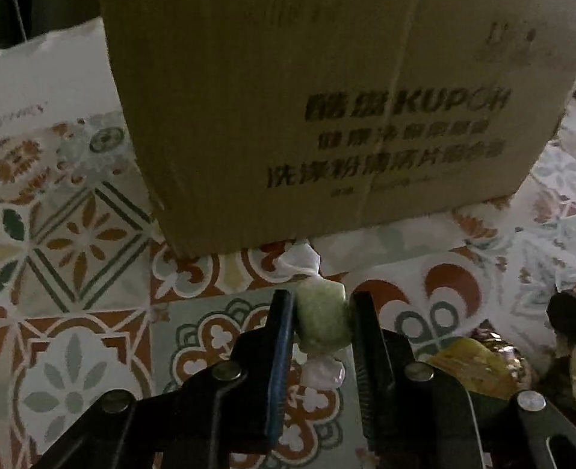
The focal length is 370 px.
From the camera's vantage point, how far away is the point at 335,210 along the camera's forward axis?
7.35 inches

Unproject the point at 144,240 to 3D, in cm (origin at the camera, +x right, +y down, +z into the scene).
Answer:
(-8.4, 0.5, 20.5)

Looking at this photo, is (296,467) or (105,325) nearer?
(296,467)

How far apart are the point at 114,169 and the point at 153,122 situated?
0.474ft

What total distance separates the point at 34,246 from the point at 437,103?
0.245m

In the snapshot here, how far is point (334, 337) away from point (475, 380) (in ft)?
0.248

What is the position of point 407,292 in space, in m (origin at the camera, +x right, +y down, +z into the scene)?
(0.062, 0.031, 0.186)

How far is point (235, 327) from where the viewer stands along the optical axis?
0.574 ft

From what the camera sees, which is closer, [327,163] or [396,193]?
[327,163]

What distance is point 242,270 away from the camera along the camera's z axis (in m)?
0.194

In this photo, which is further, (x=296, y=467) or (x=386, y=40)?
(x=296, y=467)

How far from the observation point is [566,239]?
0.205 m

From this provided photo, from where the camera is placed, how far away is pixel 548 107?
0.514 ft

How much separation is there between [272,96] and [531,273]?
184 millimetres

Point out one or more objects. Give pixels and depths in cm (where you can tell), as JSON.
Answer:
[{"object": "pale green wrapped candy", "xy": [322, 325], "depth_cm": 11.6}, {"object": "brown cardboard box", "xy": [345, 88], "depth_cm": 12.7}, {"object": "yellow wrapped snack", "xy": [477, 360], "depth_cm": 14.2}, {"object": "clear wrapper", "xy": [324, 372]}]

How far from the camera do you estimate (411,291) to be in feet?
0.612

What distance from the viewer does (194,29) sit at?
97 mm

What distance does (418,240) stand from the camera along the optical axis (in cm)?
20.7
